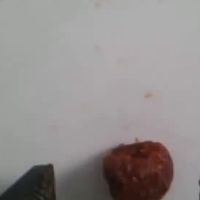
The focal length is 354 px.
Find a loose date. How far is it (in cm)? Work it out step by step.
Pixel: (139, 174)
Endpoints: (104, 175), (173, 175)
Size in the image = 173 − 104 = 69 px
Actual size ≈ 2.5 cm
Depth = focal length × actual size ÷ size in the image = 354 × 2.5 ÷ 69 = 12.8 cm
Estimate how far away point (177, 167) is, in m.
0.14
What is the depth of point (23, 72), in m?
0.13
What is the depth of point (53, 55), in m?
0.13
